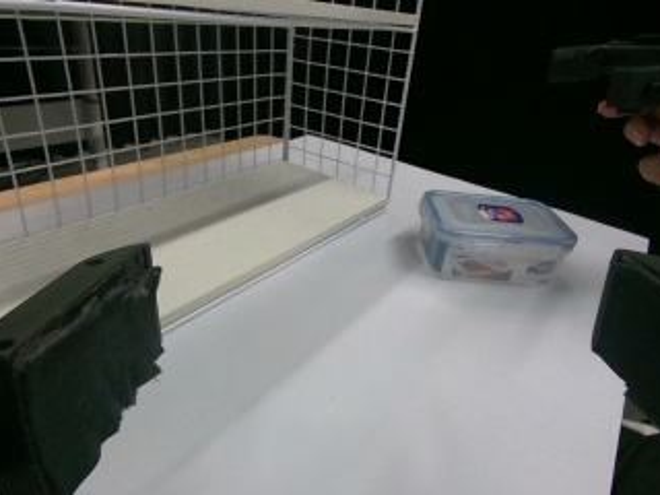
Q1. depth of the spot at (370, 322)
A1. 12.9 in.

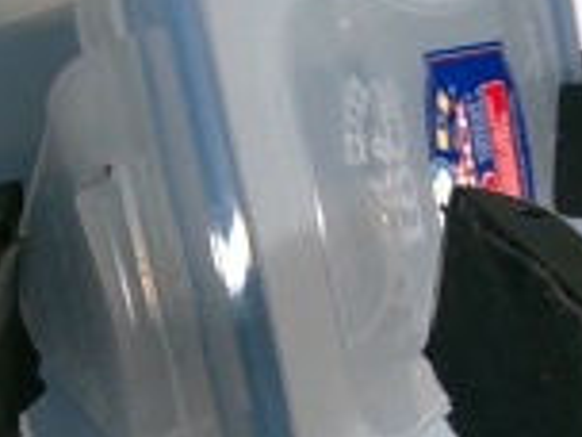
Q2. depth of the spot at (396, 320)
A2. 4.0 in.

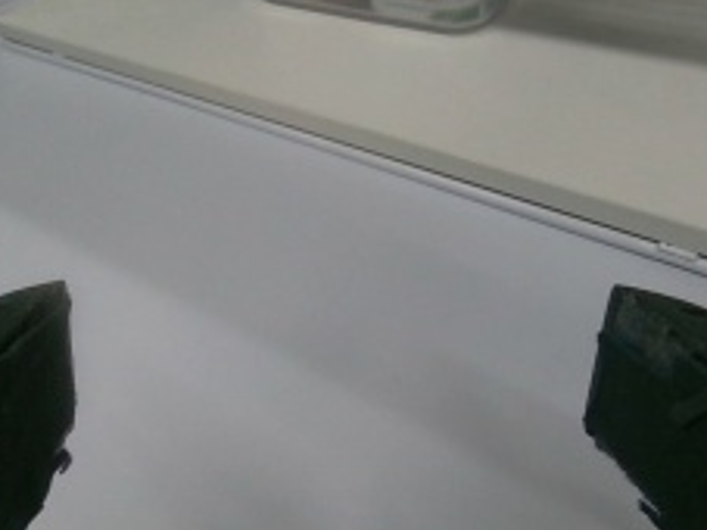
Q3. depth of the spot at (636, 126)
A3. 9.0 in.

